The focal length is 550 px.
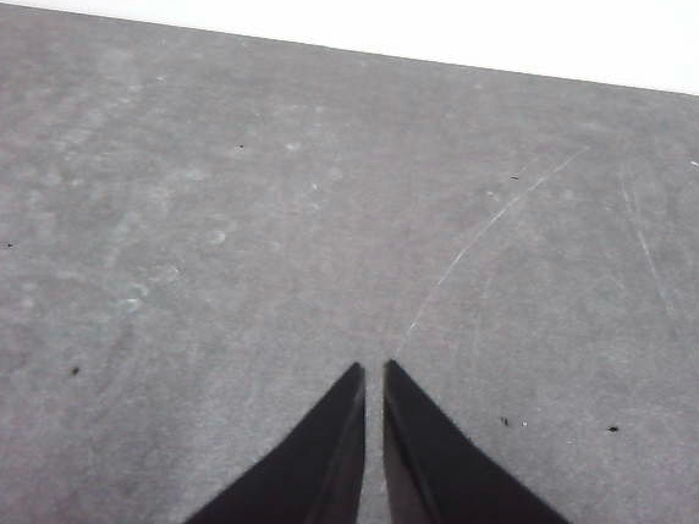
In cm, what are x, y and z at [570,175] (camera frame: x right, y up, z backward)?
(18.8, 7.4, -46.3)

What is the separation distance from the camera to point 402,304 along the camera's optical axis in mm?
312

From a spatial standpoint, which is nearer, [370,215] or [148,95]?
[370,215]

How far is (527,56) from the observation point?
645 millimetres

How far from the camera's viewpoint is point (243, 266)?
32.3 centimetres

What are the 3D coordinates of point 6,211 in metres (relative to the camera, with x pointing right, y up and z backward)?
(-0.204, 0.030, -0.337)

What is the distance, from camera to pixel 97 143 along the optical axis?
0.414m

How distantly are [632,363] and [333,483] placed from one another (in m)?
0.263

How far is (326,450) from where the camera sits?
0.085 meters

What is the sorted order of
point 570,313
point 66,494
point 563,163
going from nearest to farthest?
point 66,494 < point 570,313 < point 563,163

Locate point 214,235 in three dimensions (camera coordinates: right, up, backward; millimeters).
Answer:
(-83, 17, -343)

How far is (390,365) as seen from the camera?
0.387 feet

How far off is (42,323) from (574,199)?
14.58 inches

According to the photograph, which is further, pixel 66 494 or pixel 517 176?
pixel 517 176

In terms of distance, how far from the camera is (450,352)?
0.942ft

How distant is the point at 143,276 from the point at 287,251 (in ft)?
0.271

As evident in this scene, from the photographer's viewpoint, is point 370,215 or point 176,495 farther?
point 370,215

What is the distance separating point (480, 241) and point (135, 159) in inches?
9.94

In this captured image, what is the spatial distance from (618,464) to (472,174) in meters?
0.260

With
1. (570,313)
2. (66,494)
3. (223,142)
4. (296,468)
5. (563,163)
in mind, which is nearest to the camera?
(296,468)

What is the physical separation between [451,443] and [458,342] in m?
0.211

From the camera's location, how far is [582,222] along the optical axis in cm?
40.4

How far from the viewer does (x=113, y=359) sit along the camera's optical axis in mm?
260
